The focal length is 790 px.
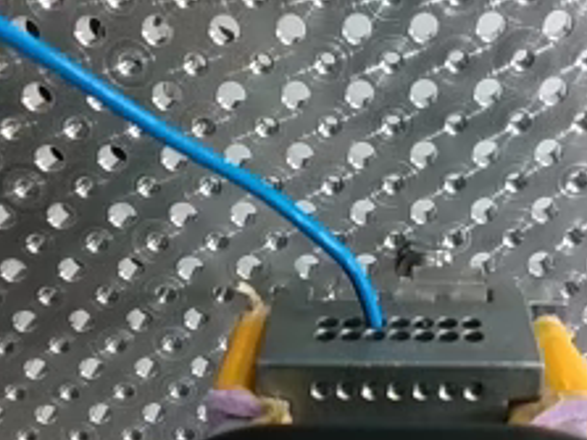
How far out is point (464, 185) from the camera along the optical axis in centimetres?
25.2

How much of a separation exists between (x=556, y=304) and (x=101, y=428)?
0.570 ft

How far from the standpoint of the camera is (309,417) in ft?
0.414

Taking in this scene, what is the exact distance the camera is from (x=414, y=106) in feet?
0.802

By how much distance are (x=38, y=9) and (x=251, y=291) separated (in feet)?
0.362

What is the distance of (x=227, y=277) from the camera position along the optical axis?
276mm

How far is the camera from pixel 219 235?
0.890 ft

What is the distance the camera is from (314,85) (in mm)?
246

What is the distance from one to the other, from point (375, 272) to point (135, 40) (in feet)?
0.348

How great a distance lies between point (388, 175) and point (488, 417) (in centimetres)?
14.0

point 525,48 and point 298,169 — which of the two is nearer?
point 525,48

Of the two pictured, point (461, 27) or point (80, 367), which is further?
point (80, 367)

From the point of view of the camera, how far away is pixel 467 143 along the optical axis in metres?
0.247

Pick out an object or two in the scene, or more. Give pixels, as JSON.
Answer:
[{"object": "connector", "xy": [396, 349]}, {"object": "blue cable", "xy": [93, 82]}]

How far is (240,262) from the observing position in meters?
0.273

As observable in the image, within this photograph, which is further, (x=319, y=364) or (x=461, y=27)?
(x=461, y=27)

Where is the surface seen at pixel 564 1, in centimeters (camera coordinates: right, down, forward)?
(7.9, -6.4, 22.6)

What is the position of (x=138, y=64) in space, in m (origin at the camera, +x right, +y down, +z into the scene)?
(-0.047, -0.047, 0.250)
